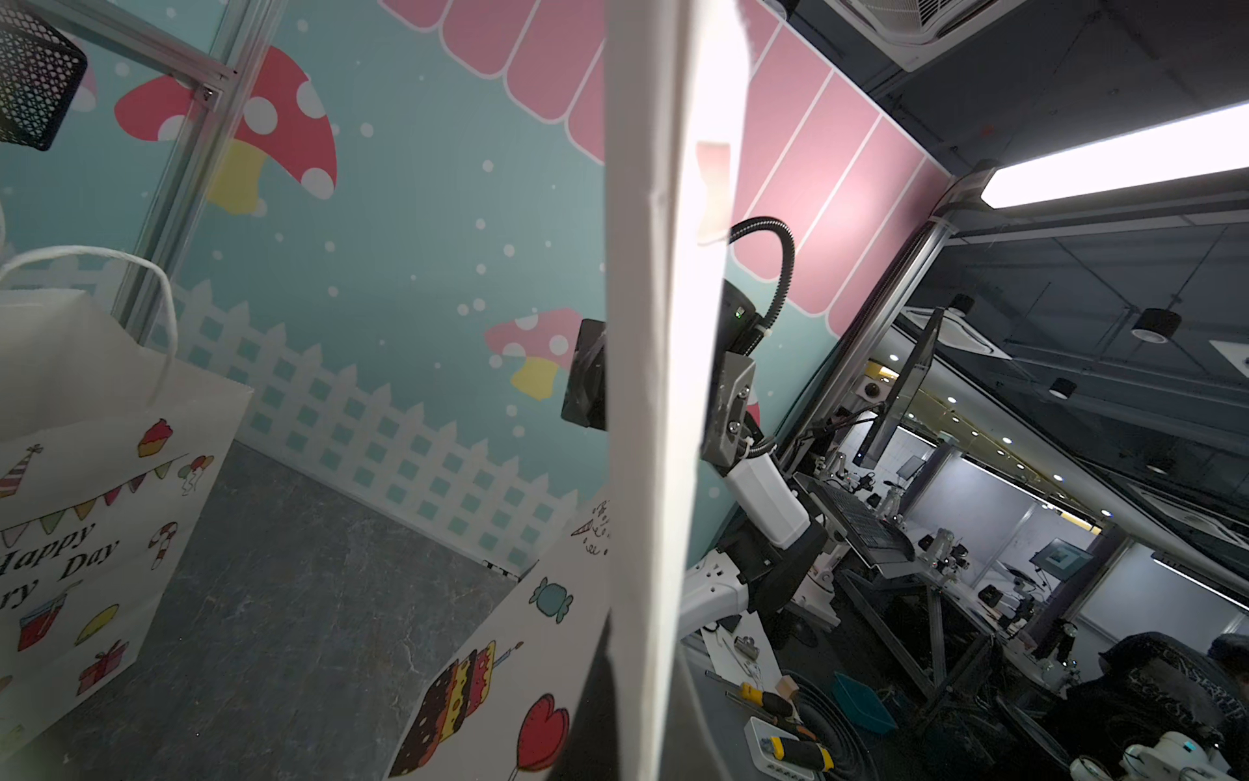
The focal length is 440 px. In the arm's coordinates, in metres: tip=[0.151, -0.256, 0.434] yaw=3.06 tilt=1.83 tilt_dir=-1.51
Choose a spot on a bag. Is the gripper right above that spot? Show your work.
Bag: at (119, 424)
Where the gripper would land: below the picture
Gap right in the picture ≈ -0.267 m
Gap up in the picture ≈ 0.169 m
Picture right, in the arm's axes = (cos(yaw), sin(yaw)) = (cos(3.06), sin(3.06)) = (-0.997, 0.082)
Picture up, in the arm's axes = (-sin(yaw), cos(yaw)) = (-0.082, -0.997)
Move = gap right × picture right + gap up × picture up = -0.267 × (-0.997, 0.082) + 0.169 × (-0.082, -0.997) = (0.252, -0.190) m
New position = tip + move = (0.151, -0.256) + (0.252, -0.190) = (0.403, -0.446) m
Distance to move = √(0.252² + (-0.190)²) = 0.316 m
Lined up (within 0.02 m)? 0.316 ≥ 0.02, so no
